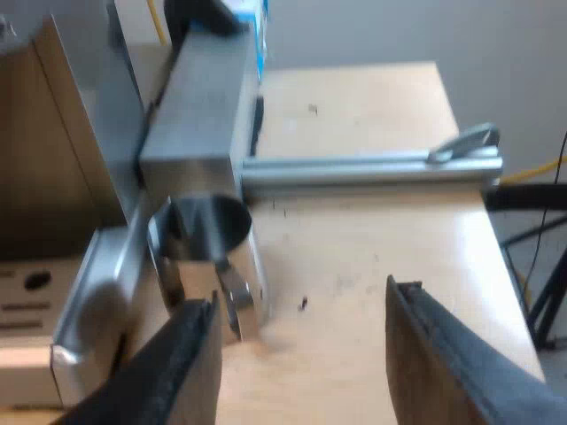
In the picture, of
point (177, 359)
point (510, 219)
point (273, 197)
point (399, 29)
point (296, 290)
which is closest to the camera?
point (177, 359)

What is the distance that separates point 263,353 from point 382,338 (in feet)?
0.286

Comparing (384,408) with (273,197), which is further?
(273,197)

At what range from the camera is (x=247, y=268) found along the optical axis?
360 millimetres

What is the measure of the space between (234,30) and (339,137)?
0.573 ft

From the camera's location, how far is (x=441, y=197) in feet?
1.661

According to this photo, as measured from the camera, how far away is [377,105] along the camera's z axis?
2.094ft

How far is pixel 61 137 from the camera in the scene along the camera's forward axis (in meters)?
0.376

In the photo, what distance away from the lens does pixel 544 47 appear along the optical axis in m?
1.149

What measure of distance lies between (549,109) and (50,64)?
1.189m

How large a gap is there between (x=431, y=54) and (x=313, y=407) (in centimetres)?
98.6

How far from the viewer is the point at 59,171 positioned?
395 mm

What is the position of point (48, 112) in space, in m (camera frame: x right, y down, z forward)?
(-0.162, -0.073, 0.363)

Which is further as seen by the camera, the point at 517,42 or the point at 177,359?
the point at 517,42

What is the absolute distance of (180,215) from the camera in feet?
1.293

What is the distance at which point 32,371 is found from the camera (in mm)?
341

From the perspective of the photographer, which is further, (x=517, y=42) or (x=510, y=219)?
(x=510, y=219)

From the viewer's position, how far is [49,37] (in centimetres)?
32.9

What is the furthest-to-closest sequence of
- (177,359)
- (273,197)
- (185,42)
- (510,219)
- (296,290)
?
(510,219), (185,42), (273,197), (296,290), (177,359)

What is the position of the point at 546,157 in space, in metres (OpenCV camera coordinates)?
(0.627, -0.160, 1.343)

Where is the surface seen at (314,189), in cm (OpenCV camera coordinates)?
(2.1, -3.1, 51.1)

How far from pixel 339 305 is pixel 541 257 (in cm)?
109.9

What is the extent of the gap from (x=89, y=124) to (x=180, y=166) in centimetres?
9.4
